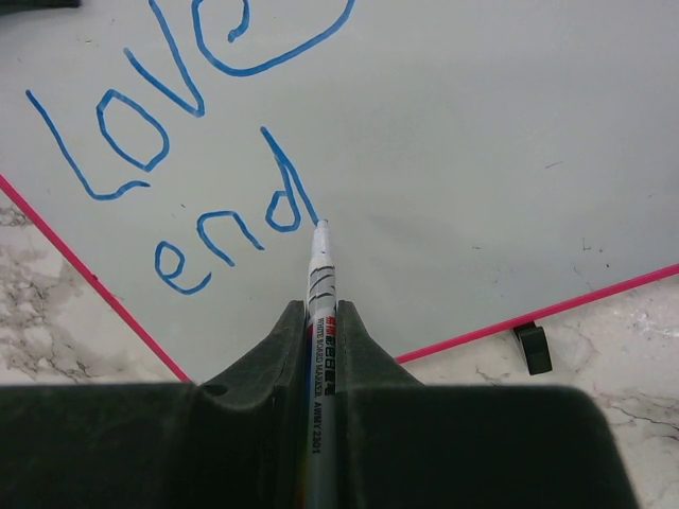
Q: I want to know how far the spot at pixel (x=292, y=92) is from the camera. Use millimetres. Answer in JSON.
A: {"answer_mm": 191}
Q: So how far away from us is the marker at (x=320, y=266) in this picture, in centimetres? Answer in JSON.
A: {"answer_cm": 15.4}
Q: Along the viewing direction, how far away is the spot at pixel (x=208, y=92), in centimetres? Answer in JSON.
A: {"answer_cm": 19.4}
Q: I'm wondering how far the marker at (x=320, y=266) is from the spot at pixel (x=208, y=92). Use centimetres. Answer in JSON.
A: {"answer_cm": 10.5}
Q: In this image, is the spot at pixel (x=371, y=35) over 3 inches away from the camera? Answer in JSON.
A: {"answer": true}
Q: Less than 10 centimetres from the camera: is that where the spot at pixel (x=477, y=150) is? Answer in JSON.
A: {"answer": false}
